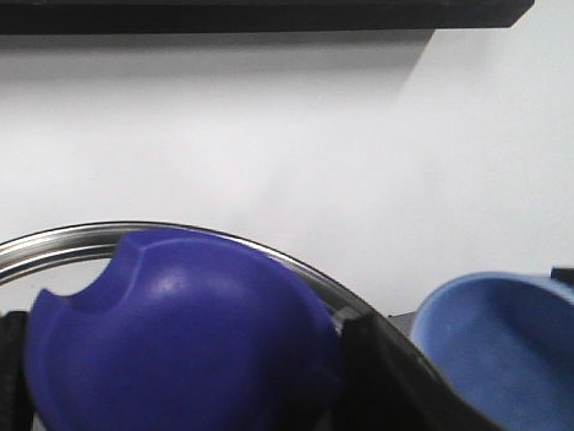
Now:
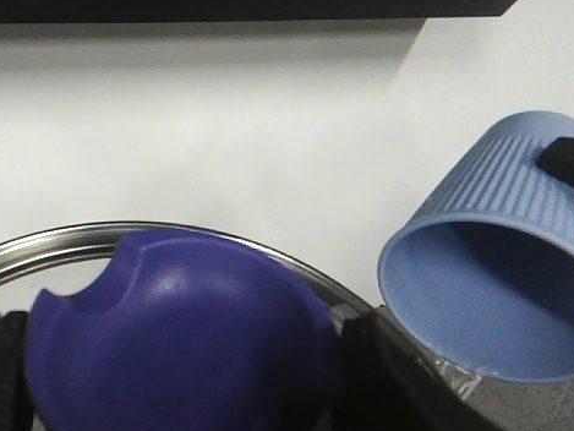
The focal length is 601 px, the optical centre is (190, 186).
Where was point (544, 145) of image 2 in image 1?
moved
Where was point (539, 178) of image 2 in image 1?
moved
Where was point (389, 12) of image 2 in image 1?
[397, 24]
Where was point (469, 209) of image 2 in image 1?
moved
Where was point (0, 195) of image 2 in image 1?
[8, 203]
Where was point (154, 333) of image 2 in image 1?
moved
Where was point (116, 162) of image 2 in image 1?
[124, 170]
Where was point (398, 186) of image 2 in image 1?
[406, 196]
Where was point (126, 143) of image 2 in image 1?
[134, 152]
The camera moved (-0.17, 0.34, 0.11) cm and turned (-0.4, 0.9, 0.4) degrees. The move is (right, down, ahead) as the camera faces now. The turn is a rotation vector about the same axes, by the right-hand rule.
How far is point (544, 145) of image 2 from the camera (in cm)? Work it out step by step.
Match in image 1: it moved, so can't triangulate
Depth: about 26.1 cm
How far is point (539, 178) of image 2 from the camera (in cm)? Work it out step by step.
Match in image 1: it moved, so can't triangulate
Depth: about 23.7 cm
